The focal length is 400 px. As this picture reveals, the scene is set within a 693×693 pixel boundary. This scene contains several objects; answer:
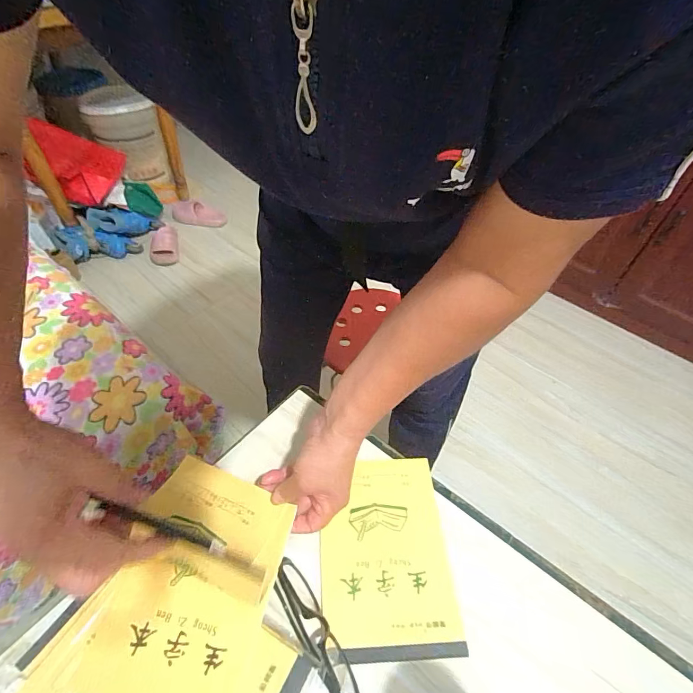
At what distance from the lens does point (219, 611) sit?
1.116 ft

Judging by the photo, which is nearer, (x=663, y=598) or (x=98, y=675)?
(x=98, y=675)

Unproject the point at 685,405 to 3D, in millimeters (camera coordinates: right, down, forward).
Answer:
(1105, 193, 1312)

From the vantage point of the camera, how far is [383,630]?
0.361 metres

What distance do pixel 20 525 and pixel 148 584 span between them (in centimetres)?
16.3

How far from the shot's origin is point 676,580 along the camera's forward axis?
92.7cm

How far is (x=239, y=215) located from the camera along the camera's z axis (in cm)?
179.8

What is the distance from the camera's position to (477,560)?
53.1 cm

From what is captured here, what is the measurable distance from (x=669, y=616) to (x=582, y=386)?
654 millimetres

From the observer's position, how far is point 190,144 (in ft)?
6.355

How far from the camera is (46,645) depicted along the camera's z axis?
34.0 cm

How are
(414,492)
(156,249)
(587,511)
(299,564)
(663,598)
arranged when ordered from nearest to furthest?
1. (299,564)
2. (414,492)
3. (663,598)
4. (587,511)
5. (156,249)

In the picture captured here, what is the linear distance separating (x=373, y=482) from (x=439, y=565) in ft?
0.347

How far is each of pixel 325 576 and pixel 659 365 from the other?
56.65 inches

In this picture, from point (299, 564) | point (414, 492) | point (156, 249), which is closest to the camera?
point (299, 564)

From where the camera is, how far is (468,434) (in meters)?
1.192

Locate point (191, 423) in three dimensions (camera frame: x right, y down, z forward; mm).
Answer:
(-317, 158, 810)

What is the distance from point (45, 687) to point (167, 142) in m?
1.977

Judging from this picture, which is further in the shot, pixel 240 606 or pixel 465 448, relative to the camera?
pixel 465 448

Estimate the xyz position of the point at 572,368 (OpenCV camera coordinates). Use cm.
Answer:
(76.9, 7.5, 136.7)

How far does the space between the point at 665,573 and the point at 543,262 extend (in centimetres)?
107.1

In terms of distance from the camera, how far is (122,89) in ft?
5.539

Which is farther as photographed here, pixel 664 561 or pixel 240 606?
pixel 664 561
